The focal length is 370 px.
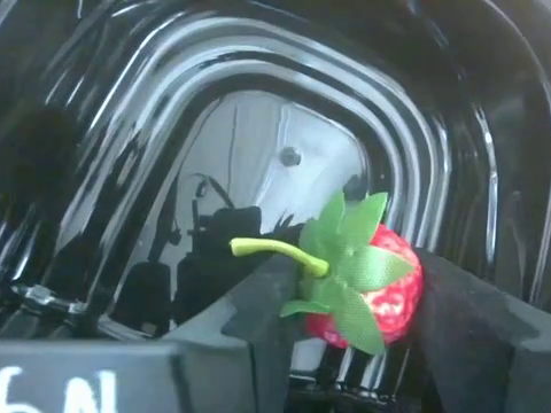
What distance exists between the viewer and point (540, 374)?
0.04 meters

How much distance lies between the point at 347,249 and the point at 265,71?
0.06m

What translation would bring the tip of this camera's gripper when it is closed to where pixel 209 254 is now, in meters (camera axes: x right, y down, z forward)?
(-0.041, -0.004, 0.009)

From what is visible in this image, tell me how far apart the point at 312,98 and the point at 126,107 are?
5.5cm

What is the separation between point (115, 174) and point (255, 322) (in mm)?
71

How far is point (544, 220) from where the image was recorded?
94 millimetres

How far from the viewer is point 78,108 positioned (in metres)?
0.10

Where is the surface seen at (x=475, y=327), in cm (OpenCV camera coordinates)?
(3.5, 2.1, 6.2)

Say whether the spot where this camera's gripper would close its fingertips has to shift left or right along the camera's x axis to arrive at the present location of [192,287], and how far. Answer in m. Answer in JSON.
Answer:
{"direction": "left", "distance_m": 0.046}

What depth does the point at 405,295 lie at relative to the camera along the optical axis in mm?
81

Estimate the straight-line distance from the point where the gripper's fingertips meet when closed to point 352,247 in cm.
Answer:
2.3

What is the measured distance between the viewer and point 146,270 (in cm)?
12.5

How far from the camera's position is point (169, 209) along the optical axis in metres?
0.12

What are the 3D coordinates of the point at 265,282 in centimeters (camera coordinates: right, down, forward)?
(-0.2, 1.7, 8.2)

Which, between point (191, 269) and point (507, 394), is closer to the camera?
point (507, 394)

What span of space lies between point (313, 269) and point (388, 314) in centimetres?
2.0

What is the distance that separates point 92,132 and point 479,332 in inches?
4.22

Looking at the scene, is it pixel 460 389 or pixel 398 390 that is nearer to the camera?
pixel 460 389

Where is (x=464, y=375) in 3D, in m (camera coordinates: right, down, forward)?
(0.033, 0.030, 0.062)

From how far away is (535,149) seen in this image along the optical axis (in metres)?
0.10

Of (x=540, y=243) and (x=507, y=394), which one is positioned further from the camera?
(x=540, y=243)

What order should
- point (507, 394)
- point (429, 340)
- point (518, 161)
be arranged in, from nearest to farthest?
point (507, 394)
point (429, 340)
point (518, 161)

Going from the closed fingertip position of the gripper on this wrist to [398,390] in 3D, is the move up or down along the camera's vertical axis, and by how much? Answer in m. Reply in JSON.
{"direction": "down", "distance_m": 0.040}

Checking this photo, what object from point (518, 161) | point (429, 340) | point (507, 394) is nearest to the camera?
point (507, 394)

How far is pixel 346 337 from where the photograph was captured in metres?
0.08

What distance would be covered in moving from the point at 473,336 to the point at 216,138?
8.8 cm

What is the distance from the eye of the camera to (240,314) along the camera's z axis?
0.224 feet
